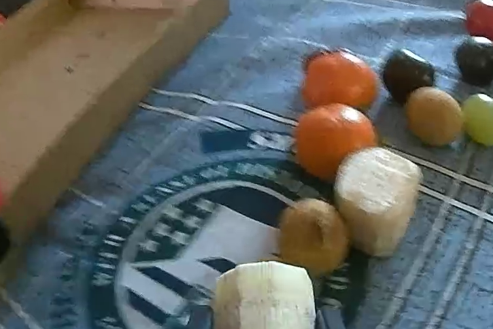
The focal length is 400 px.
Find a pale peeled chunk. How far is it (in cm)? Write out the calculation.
Pixel: (378, 184)
Endpoints: (353, 244), (392, 152)
Span in the image = sqrt((392 - 353)^2 + (244 - 152)^2) = 100 px
Actual span: about 3.7 cm
Depth = focal length * actual span / span in the image = 400 * 3.7 / 100 = 14.8 cm
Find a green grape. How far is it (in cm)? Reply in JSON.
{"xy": [483, 116], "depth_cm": 15.9}
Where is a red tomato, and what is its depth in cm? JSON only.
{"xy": [490, 21], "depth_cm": 19.5}
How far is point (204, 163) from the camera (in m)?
0.196
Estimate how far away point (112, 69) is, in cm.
26.6
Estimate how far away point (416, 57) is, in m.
0.184
